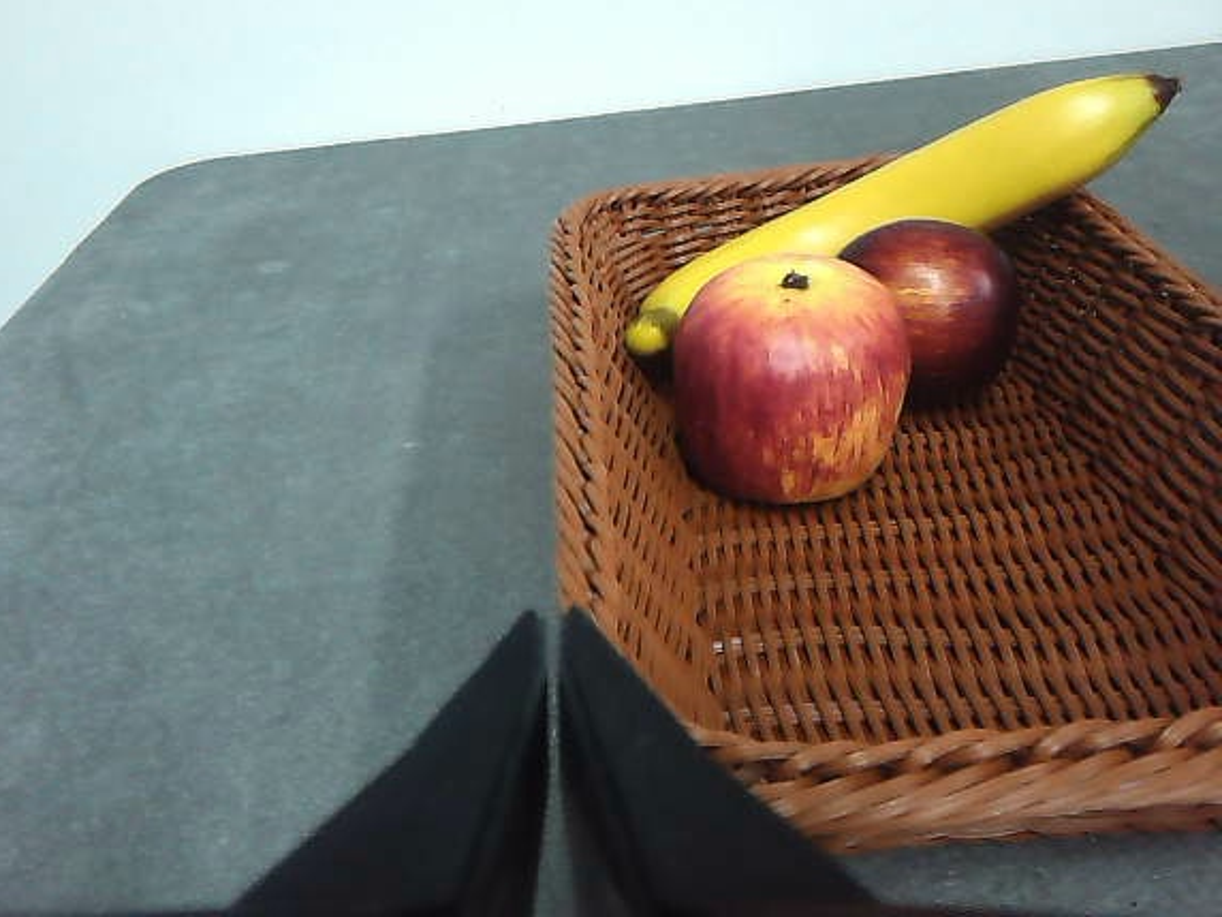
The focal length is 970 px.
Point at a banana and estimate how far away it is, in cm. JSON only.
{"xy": [921, 182], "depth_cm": 35.0}
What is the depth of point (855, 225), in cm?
35.2
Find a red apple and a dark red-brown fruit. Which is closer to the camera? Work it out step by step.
Red apple: pixel (789, 375), depth ≈ 26.7 cm
Dark red-brown fruit: pixel (938, 296), depth ≈ 30.7 cm
Comparison: 26.7 < 30.7
Closer: red apple
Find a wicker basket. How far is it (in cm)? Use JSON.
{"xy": [883, 770], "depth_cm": 17.0}
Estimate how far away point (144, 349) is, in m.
0.46
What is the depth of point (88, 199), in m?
0.70
